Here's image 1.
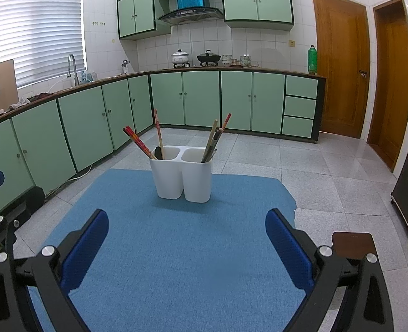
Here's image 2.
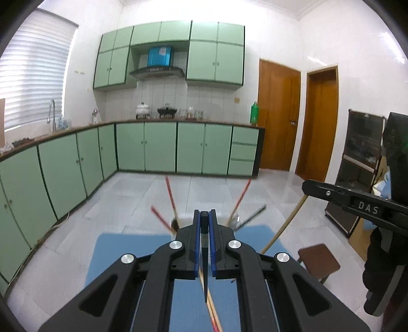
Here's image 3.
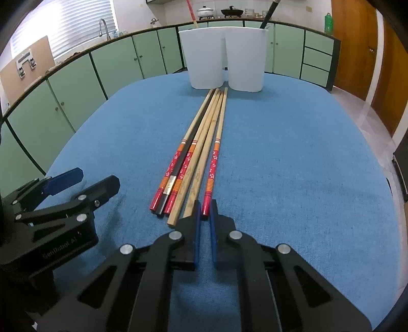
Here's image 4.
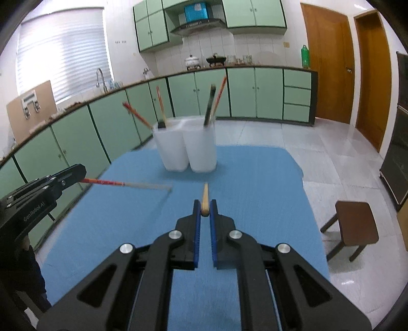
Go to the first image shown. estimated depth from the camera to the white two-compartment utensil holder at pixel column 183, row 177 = 0.45 meters
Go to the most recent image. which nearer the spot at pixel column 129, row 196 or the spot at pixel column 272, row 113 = The spot at pixel column 129, row 196
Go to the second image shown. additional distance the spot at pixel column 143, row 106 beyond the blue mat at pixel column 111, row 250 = 1.67 meters
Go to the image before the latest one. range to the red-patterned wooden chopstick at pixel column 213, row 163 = 0.15 meters
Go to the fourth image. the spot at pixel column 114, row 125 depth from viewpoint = 1.40 meters
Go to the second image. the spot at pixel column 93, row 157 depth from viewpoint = 1.44 meters
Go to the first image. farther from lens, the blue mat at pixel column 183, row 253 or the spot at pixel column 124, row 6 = The spot at pixel column 124, row 6
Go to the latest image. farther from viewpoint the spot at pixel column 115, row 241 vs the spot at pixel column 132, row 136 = The spot at pixel column 132, row 136
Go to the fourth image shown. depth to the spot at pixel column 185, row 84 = 2.03 meters
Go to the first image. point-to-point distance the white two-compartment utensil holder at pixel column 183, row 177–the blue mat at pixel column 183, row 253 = 0.18 meters
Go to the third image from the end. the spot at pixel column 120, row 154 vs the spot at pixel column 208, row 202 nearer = The spot at pixel column 208, row 202
